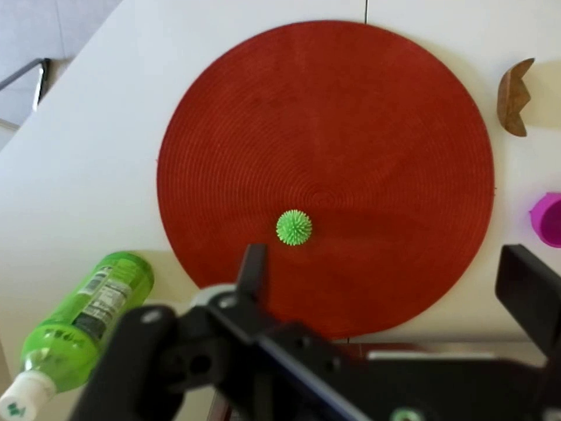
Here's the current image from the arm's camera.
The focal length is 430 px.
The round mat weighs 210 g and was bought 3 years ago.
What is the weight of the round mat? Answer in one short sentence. The round mat weighs 210 g.
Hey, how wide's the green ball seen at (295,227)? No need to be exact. 39 mm
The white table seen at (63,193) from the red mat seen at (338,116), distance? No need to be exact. 324 mm
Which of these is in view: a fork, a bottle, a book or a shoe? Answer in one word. Bottle
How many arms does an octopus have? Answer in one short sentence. An octopus has eight arms.
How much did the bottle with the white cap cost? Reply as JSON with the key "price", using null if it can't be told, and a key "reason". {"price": null, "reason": "The photo doesn't show what the bottle cost."}
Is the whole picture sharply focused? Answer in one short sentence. No, the picture is somewhat soft, and the dark gripper parts close to the camera look blurry.
